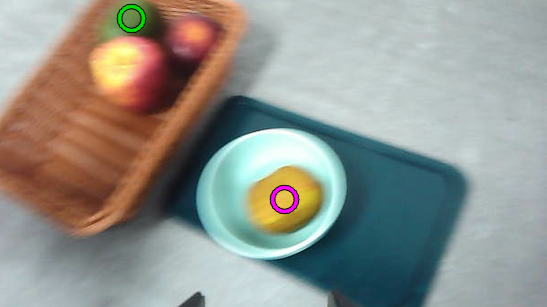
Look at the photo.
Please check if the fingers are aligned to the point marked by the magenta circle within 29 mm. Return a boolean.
False
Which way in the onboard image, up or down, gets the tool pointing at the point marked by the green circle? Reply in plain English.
It has to go up to point at the point marked by the green circle.
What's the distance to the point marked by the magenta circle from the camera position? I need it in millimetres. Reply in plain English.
I'd estimate 352 mm.
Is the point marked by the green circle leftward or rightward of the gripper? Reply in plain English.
Confirmed: left.
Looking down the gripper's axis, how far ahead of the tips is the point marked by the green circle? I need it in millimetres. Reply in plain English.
That'd be 380 mm.
